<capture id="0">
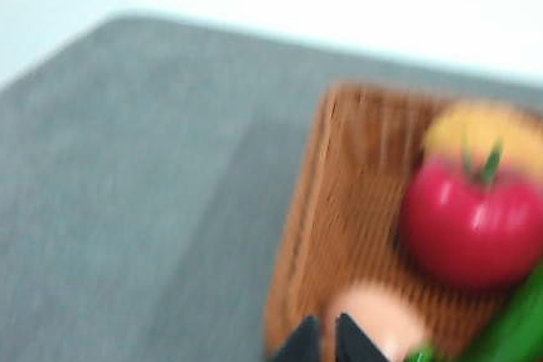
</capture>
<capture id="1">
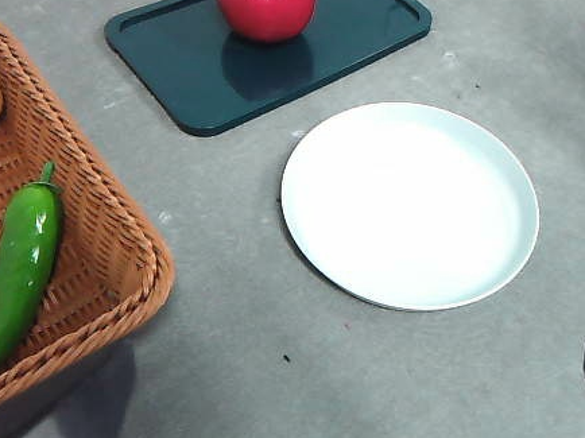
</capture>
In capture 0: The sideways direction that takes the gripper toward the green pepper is right.
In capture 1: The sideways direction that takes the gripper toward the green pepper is left.
